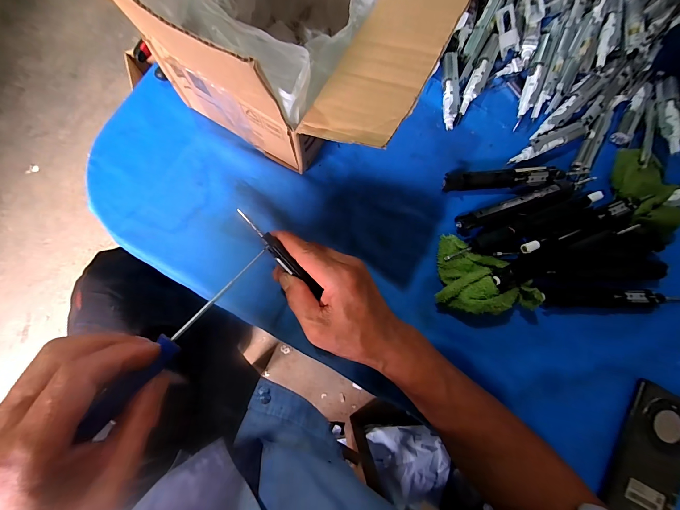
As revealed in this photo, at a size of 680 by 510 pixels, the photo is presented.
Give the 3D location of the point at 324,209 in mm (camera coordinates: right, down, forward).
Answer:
(-18, -52, 339)

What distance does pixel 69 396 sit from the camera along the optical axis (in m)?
0.159

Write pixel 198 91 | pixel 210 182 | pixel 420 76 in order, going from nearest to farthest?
pixel 420 76 < pixel 198 91 < pixel 210 182

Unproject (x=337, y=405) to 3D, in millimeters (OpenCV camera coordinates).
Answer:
(-9, 453, 894)

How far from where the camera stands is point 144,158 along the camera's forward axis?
33.1cm

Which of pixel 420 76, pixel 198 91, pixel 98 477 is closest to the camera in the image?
pixel 98 477

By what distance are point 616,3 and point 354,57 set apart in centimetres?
36.6

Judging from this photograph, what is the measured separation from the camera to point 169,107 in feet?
1.109

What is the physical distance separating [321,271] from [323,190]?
125mm

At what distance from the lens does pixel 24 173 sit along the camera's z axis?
919 millimetres

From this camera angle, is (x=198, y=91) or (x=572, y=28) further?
(x=572, y=28)

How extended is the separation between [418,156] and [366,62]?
0.436 feet

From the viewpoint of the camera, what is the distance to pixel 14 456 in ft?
0.472

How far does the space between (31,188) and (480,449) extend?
1.293 metres

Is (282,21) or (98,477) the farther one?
(282,21)

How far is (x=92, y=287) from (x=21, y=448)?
22.6 centimetres

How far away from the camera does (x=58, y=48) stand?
993 millimetres

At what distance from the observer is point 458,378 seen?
10.68 inches

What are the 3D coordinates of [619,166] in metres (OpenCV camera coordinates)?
(0.329, -0.104, 0.351)

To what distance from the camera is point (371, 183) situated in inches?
13.71

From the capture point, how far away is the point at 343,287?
0.806 feet

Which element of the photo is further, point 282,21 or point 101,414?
point 282,21

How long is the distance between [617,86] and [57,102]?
1416 millimetres
